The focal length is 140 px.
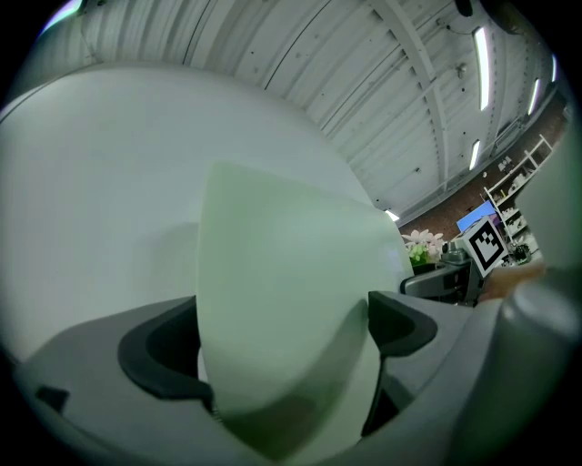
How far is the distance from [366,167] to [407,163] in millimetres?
1027

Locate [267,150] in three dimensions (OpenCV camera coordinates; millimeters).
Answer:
(-64, -222, 344)

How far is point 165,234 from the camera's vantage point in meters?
0.136

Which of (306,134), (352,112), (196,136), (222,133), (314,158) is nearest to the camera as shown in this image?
(196,136)

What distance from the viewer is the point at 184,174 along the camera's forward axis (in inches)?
7.20

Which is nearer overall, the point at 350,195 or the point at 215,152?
the point at 215,152

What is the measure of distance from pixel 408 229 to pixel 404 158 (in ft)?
11.147

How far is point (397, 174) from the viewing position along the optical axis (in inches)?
91.15

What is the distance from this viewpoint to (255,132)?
14.37 inches

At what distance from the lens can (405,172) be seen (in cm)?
229.6

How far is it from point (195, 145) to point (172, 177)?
0.108m

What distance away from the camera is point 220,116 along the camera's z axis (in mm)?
318

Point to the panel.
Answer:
(283, 272)

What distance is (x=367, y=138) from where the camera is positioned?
1560 millimetres

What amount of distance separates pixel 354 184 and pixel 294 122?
0.466 m

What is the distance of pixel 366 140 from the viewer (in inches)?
62.45

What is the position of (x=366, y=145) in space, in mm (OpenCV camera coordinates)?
(1102, -1253, 1660)

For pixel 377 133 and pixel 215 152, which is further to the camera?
pixel 377 133
